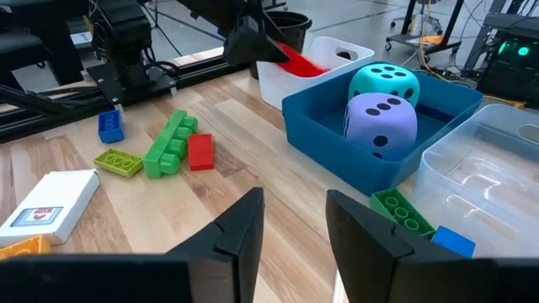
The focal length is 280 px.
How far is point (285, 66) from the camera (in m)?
0.448
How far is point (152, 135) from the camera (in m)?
0.445
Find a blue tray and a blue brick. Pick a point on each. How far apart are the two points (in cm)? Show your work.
Blue tray: pixel (313, 108), depth ~ 44.7 cm
Blue brick: pixel (109, 119), depth ~ 44.4 cm
Gap in the image plane ~ 33.3 cm
Depth gap = 44.7 - 44.4 = 0.3 cm
Total distance = sqrt(gap in the image plane**2 + depth gap**2) = sqrt(33.3**2 + 0.3**2) = 33.3 cm
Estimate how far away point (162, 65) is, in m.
0.590
